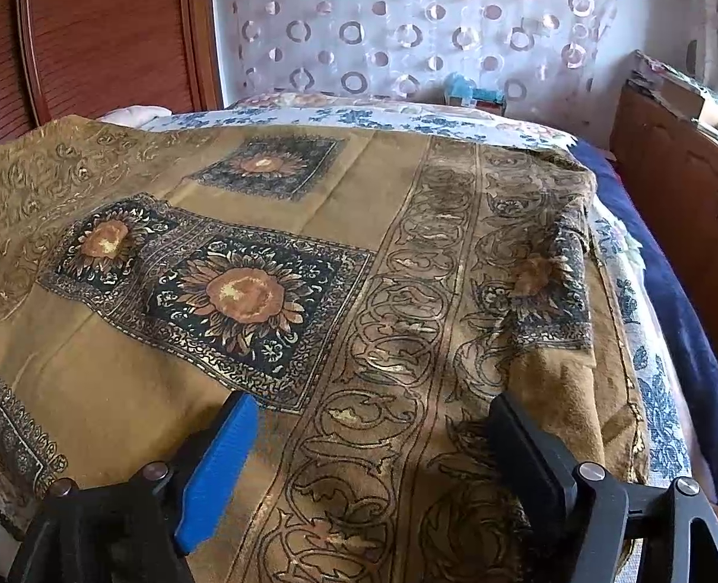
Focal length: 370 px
1. need distance the point at (473,27) to the brown patterned cloth at pixel (317,265)
Tell me briefly.
Around 201.3 cm.
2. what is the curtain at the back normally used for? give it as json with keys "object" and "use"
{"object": "curtain", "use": "covering a window for privacy and to block light"}
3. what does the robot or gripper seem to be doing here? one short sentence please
it seems to be handling or spreading out a large patterned cloth.
4. Say which is more distant from the camera: the brown patterned cloth at pixel (317,265) or the point at (447,322). Tell me briefly.
The brown patterned cloth at pixel (317,265) is further.
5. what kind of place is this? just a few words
a bedroom, over a bed
